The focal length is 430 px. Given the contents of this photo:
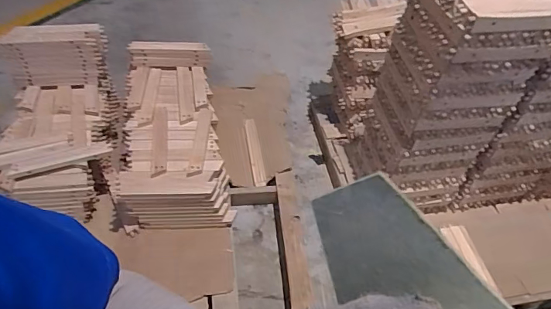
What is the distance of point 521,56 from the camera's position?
3.305 feet

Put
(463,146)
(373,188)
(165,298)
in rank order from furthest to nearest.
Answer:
(463,146) → (165,298) → (373,188)

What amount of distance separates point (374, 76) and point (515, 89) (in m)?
0.492

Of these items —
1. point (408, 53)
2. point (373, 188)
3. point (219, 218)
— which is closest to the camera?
point (373, 188)

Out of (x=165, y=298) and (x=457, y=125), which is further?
(x=457, y=125)

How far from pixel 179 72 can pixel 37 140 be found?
0.542 metres

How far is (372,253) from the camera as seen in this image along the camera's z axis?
18.4 centimetres

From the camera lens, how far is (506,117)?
1.188 m

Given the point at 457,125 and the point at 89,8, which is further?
the point at 89,8

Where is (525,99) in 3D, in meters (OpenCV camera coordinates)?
(0.639, -0.142, 1.139)

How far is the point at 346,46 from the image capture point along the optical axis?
1.470 meters

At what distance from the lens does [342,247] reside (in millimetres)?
189

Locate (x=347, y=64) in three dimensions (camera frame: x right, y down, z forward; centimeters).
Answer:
(24.9, -31.5, 152.5)

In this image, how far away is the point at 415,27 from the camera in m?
1.107

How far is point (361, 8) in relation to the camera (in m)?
1.507

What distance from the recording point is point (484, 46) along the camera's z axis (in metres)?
0.960

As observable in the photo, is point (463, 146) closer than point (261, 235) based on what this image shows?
Yes

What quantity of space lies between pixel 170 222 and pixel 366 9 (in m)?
0.968

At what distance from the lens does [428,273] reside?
6.93 inches

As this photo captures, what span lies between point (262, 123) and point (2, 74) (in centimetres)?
125.9

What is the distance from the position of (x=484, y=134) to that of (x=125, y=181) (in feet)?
3.422

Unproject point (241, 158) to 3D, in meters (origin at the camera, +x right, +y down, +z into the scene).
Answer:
(-0.131, 0.017, 1.671)

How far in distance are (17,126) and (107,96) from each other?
1.030ft
